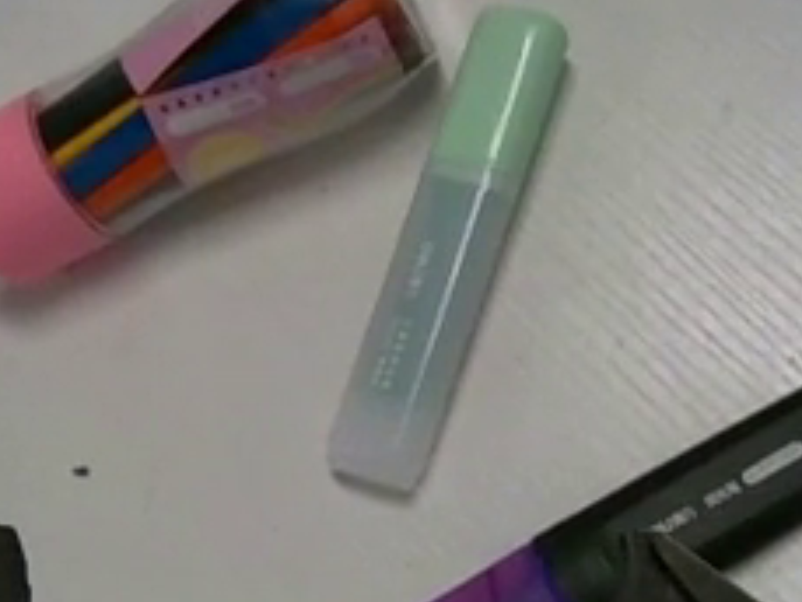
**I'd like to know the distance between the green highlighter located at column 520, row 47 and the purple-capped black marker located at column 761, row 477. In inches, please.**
about 5 in

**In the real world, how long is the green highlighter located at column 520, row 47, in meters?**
about 0.12 m

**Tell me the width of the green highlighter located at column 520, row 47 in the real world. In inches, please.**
about 1 in

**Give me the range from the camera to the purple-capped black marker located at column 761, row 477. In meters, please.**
about 0.28 m

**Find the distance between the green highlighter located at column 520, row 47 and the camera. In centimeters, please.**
about 32 cm

